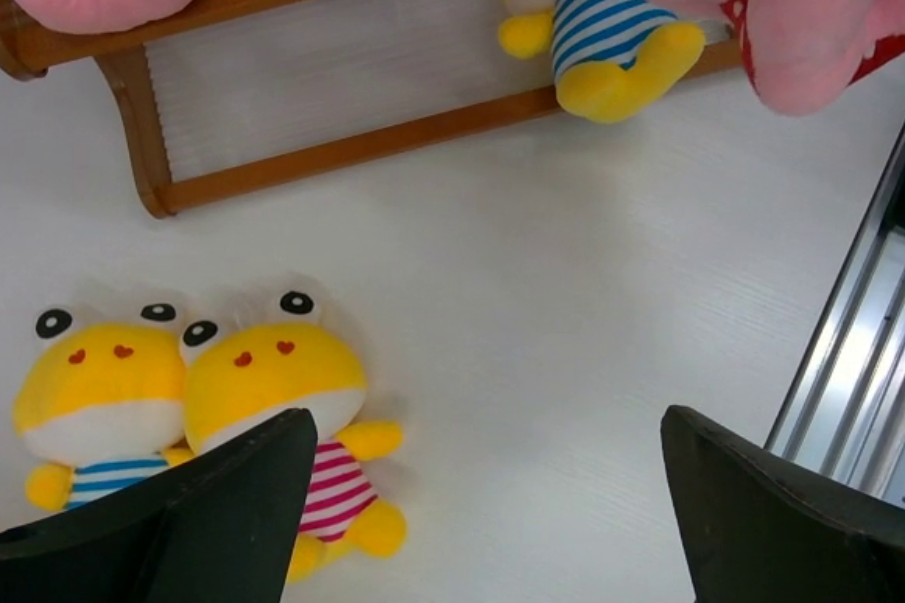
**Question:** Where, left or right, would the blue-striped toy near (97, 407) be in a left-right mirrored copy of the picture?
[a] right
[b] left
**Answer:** [a] right

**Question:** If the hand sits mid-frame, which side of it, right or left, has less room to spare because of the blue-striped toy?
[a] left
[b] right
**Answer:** [a] left

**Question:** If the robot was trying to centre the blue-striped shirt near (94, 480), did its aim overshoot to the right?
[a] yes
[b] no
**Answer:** [a] yes

